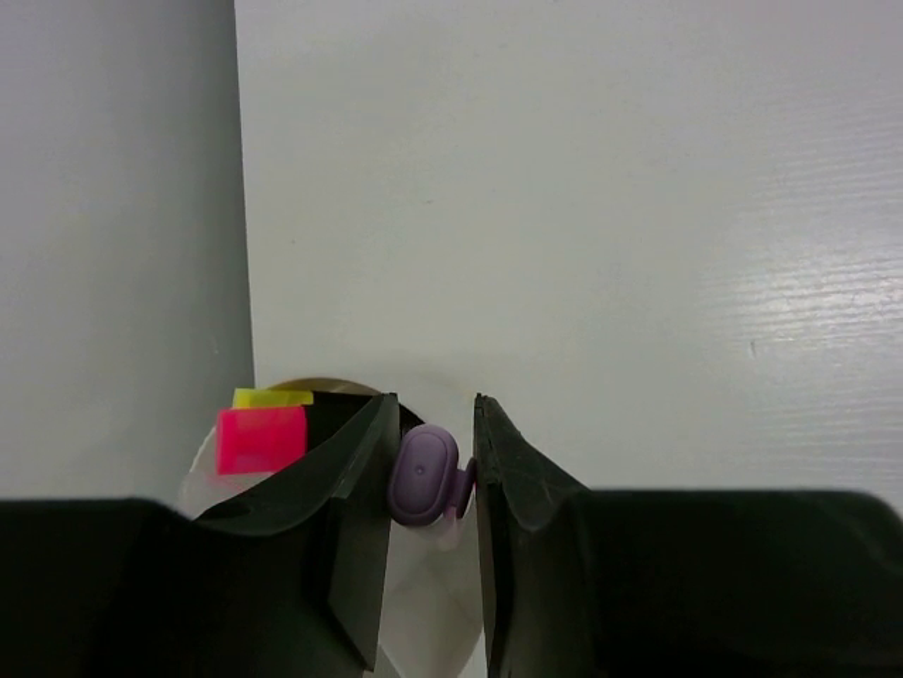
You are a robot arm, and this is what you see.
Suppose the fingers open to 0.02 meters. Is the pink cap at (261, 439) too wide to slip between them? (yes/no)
Yes

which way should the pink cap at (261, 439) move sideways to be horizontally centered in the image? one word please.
right

